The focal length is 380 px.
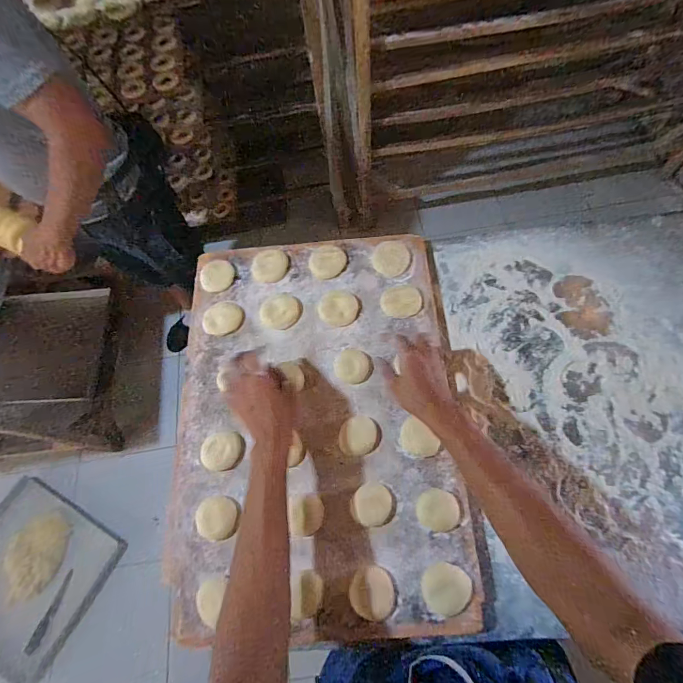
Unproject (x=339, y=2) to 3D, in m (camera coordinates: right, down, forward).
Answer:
(-0.007, -0.936, 1.058)

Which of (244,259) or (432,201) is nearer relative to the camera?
(244,259)

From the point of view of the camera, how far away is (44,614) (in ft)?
4.537

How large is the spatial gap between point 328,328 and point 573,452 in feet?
1.384

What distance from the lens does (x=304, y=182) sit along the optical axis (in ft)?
5.450

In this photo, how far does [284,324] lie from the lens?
648mm

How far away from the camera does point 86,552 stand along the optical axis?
4.815 ft

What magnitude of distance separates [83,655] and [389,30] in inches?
93.01

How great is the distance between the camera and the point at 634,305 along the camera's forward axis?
0.643 metres

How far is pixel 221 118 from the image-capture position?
1.469 metres

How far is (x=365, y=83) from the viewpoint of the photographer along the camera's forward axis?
1.223m

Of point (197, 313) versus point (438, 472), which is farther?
point (197, 313)

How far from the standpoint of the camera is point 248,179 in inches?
63.42

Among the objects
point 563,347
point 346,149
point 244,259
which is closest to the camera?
point 563,347

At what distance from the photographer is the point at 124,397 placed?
1.526 m

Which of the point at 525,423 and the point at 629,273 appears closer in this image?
the point at 525,423

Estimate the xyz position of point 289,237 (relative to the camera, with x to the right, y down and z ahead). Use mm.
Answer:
(-241, -481, 1780)

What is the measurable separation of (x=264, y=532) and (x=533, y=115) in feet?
4.678

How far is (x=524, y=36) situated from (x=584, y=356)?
0.989 m

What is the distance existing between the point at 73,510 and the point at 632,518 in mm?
1753

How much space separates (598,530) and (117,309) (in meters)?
1.568

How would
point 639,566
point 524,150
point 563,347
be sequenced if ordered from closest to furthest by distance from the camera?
point 639,566 → point 563,347 → point 524,150

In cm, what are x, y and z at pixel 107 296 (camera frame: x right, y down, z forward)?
(-86.0, -16.6, 142.0)
